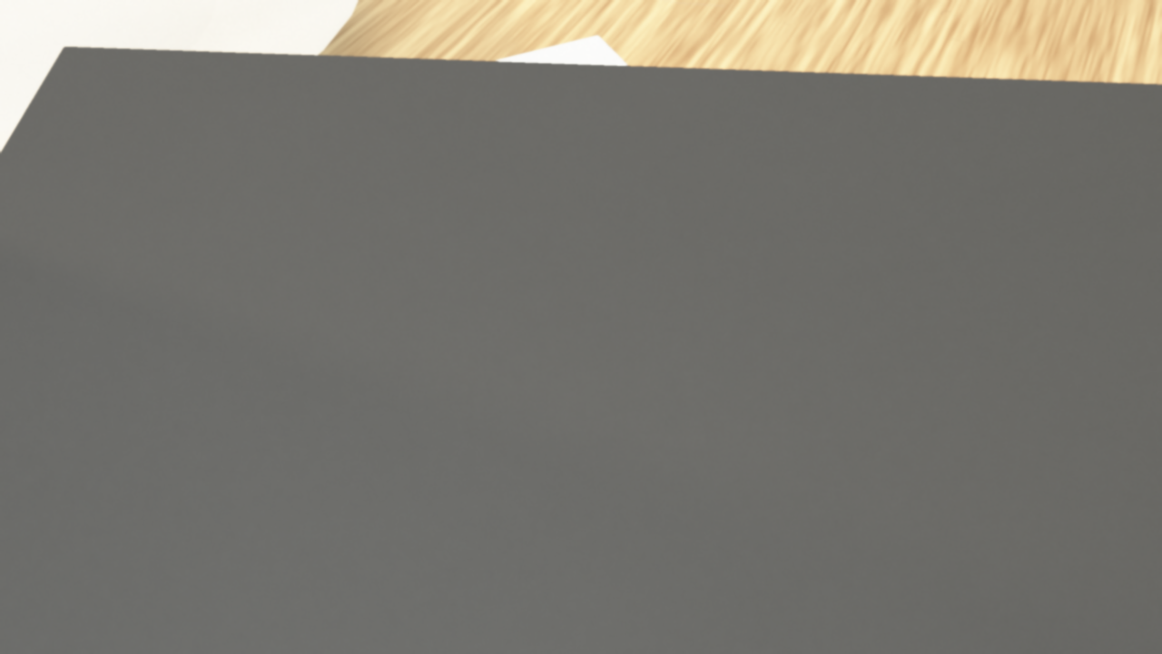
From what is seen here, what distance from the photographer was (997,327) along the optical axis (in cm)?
14.0

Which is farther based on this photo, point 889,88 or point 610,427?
point 889,88

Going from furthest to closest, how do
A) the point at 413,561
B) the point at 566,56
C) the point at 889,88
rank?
the point at 566,56
the point at 889,88
the point at 413,561

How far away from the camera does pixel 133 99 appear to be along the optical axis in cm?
16.7

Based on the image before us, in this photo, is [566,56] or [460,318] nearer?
[460,318]

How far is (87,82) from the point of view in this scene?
16.9 cm

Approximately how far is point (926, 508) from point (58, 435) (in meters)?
0.09

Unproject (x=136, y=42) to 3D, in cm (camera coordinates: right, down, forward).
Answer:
(-12.5, -8.0, 32.9)

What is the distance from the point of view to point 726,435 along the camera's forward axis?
0.13 meters

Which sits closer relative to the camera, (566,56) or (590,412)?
(590,412)

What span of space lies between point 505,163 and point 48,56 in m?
0.22

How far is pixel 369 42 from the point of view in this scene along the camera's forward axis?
0.34 metres

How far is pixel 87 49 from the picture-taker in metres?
0.18

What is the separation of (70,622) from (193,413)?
0.03 m

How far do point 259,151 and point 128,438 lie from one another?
0.05 meters

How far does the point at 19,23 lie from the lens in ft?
1.10

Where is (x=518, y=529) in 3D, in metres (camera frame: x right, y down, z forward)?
(-0.006, 0.020, 0.117)

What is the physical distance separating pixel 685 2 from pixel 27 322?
26.9cm

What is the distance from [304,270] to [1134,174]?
11.3cm

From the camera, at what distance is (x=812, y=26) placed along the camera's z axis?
1.171 ft

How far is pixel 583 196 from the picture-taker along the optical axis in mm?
155

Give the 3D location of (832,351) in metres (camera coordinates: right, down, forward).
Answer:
(0.029, 0.003, 0.136)

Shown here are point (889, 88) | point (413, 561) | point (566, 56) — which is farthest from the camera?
point (566, 56)
